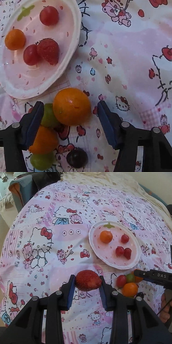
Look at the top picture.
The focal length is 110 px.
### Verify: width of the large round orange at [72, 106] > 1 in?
yes

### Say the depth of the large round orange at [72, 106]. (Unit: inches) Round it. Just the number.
4

